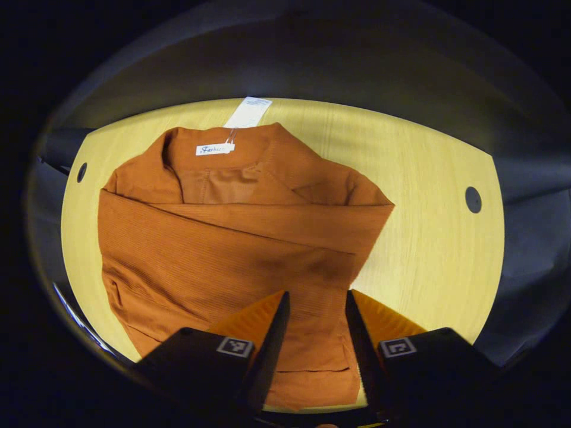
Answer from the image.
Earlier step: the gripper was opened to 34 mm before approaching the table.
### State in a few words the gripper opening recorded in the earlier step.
34 mm

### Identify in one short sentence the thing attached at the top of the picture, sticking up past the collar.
It is a white paper tag.

### Find the real distance, not the image one, between the spot at (399, 293) and the spot at (424, 286). In cm, please. A rough figure will do.
I get 5 cm.

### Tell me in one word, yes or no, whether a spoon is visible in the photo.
No

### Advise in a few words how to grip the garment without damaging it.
Pinch the fabric gently

